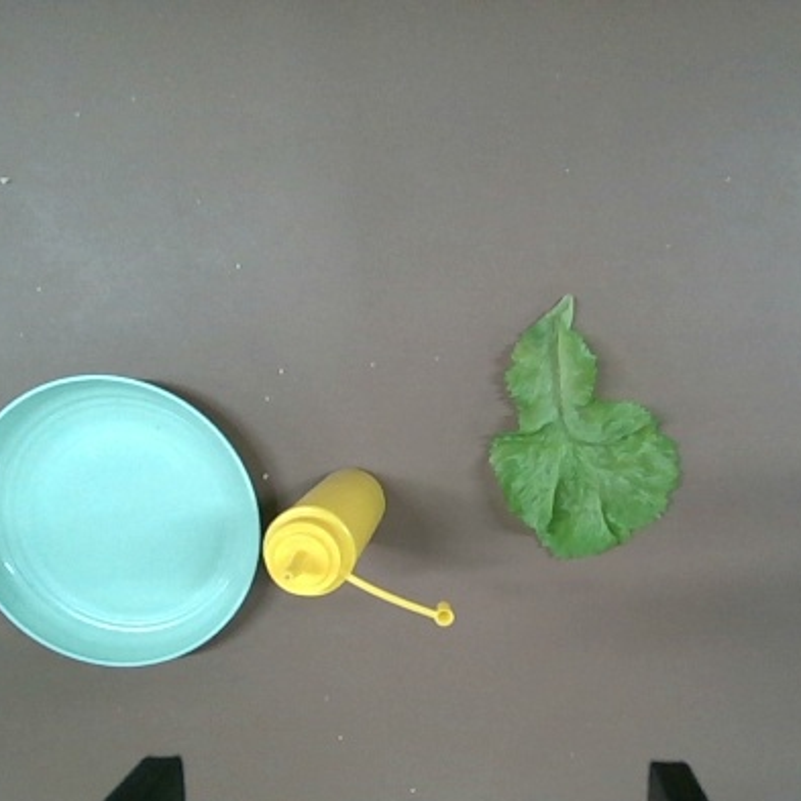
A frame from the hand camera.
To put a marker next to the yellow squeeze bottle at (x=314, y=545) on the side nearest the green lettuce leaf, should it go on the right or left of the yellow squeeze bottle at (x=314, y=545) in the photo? right
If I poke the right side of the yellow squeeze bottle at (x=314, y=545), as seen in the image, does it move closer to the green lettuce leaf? no
